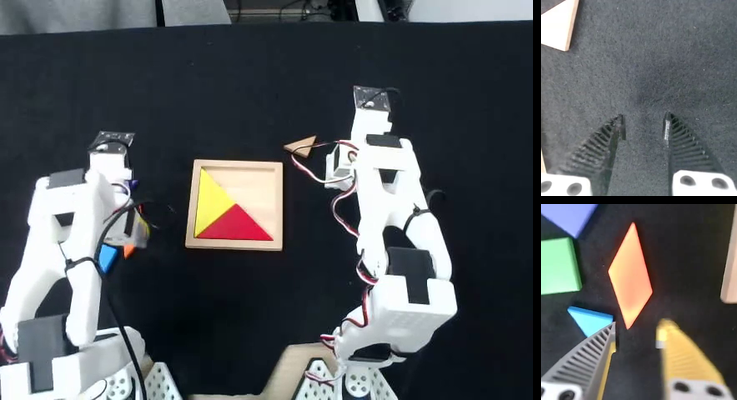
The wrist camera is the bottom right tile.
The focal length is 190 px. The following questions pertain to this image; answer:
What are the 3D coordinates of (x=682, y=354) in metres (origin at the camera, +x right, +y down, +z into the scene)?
(0.022, 0.027, 0.096)

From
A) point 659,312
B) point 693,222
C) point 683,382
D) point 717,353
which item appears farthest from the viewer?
point 717,353

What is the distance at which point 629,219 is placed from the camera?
0.116 metres

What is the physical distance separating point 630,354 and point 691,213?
11.7 centimetres

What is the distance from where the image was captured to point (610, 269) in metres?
0.122

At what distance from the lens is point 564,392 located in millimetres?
68

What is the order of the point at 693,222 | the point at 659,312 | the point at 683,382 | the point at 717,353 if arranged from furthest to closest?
the point at 717,353 > the point at 659,312 > the point at 693,222 > the point at 683,382

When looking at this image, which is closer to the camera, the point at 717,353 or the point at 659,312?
the point at 659,312

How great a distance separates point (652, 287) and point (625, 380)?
95mm

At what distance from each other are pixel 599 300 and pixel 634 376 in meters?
0.084

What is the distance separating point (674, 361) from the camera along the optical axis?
9.2 cm

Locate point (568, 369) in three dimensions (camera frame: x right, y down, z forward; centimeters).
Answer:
(-3.2, 3.0, 8.2)

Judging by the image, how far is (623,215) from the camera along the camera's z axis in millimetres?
115

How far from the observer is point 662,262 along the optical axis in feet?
0.426

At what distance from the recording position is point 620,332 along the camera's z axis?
0.151m

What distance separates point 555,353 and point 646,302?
0.293ft

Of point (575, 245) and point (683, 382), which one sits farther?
point (575, 245)

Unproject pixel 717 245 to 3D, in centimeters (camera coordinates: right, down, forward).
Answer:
(5.2, -3.8, 12.7)

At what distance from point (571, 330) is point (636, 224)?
9.3cm

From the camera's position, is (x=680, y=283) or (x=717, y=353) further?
(x=717, y=353)

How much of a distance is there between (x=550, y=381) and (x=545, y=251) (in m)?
0.077

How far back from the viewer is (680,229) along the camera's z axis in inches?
4.78

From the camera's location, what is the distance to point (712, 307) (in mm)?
148
